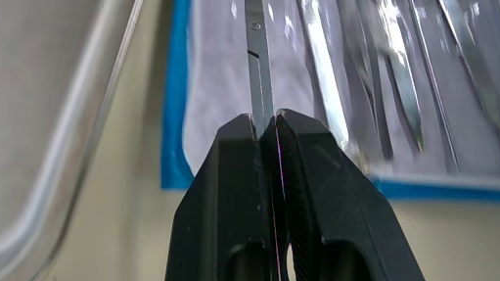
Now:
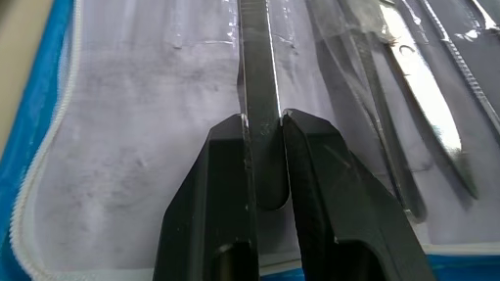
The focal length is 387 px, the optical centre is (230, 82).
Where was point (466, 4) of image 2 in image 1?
[445, 28]
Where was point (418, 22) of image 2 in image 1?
[411, 40]
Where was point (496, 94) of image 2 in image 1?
[447, 93]
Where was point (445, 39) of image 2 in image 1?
[425, 53]
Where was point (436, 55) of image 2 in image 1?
[417, 63]
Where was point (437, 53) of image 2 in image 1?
[418, 61]
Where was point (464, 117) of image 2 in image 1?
[425, 105]
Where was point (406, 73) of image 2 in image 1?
[396, 77]
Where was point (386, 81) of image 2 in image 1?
[384, 78]
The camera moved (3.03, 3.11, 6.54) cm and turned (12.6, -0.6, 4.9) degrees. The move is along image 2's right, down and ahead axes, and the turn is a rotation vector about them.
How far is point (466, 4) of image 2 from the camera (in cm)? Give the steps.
In image 1: (445, 28)
Lens distortion: small
Corrected for the turn = (445, 28) rotated by (-12.6, 0.6, -4.9) degrees = (446, 95)
Parallax in y = 95 - 4 = 91 px
Pixels from centre = 95 - 82 = 13 px
Depth = (focal length · move down - pixels from centre · move ahead) / parallax = (387 · 3.11 - 13 · 6.54) / 91 = (1203.57 - 85.02) / 91 = 1118.55 / 91 = 12.3 cm
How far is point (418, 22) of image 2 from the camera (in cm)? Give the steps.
In image 1: (411, 40)
Lens distortion: small
Corrected for the turn = (411, 40) rotated by (-12.6, 0.6, -4.9) degrees = (415, 110)
Parallax in y = 110 - 22 = 88 px
Pixels from centre = 110 - 82 = 28 px
Depth = (focal length · move down - pixels from centre · move ahead) / parallax = (387 · 3.11 - 28 · 6.54) / 88 = (1203.57 - 183.12) / 88 = 1020.45 / 88 = 11.6 cm
